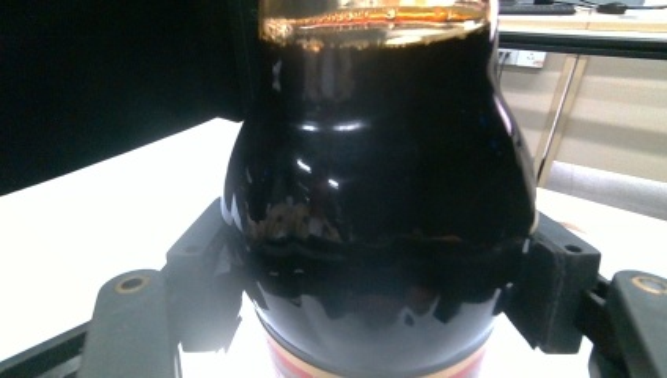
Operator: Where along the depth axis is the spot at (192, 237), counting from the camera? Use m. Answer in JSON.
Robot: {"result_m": 0.07}
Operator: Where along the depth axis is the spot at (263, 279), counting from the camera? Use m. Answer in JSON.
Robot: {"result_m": 0.07}
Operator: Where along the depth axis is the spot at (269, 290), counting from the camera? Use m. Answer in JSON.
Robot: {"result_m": 0.07}
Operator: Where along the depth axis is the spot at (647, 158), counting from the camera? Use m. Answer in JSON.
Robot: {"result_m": 1.18}
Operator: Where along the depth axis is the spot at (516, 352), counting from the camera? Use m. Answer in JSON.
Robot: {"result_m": 0.22}
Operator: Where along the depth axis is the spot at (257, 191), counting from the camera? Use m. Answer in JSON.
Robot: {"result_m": 0.06}
